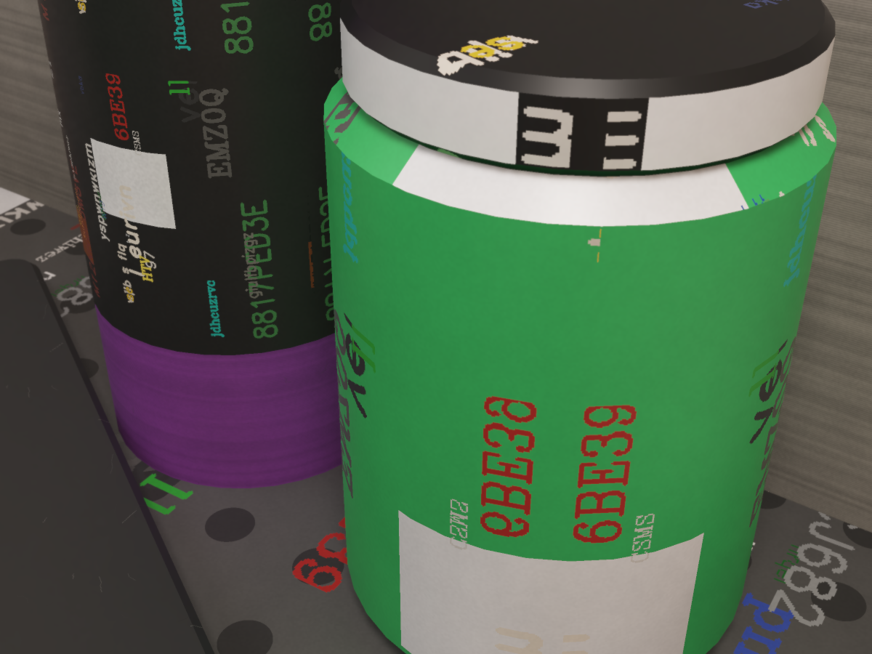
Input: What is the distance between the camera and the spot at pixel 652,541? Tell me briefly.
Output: That's 20.3cm.
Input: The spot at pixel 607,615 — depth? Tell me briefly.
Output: The spot at pixel 607,615 sits about 21.1cm away.
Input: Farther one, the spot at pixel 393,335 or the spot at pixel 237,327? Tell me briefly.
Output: I'd go with the spot at pixel 237,327.
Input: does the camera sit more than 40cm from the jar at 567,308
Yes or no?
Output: no
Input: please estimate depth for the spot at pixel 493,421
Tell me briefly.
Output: The spot at pixel 493,421 sits about 18.9cm away.
